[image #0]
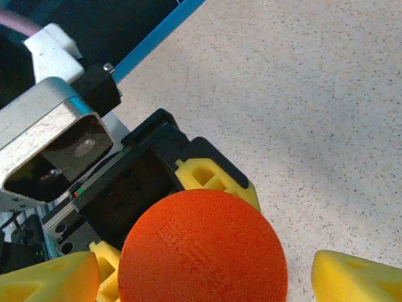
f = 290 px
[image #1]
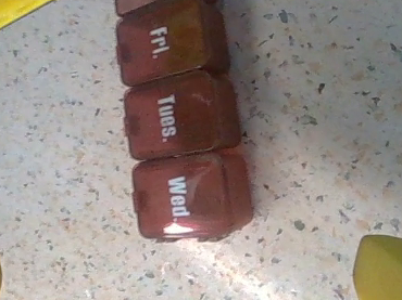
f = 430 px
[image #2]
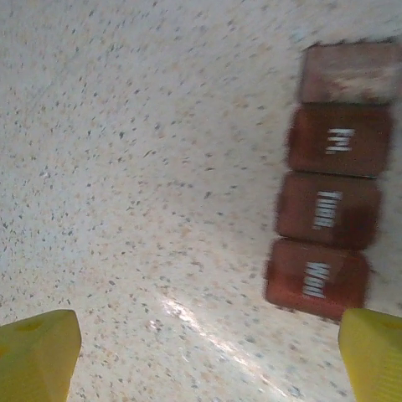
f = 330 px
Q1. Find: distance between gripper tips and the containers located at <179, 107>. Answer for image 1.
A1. Looks like 6.6 centimeters.

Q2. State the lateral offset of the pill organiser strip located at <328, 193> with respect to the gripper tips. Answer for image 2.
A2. It's 4.9 centimeters to the right.

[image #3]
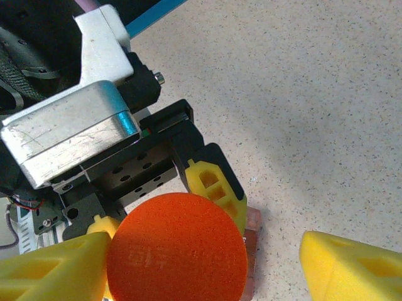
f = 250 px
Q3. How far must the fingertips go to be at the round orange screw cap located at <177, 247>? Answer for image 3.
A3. The round orange screw cap located at <177, 247> is 1.4 centimeters away.

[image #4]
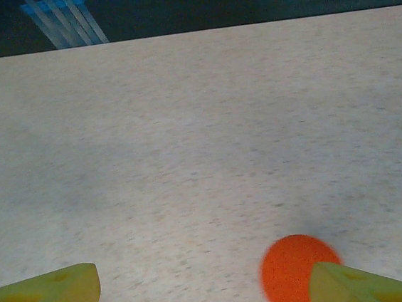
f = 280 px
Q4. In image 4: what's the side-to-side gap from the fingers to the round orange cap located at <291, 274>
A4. Roughly 5.4 centimeters to the right for the round orange cap located at <291, 274>.

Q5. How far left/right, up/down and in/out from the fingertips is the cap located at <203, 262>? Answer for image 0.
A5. Roughly 0.1 centimeters to the left, 1.0 centimeters up and 0.8 centimeters back.

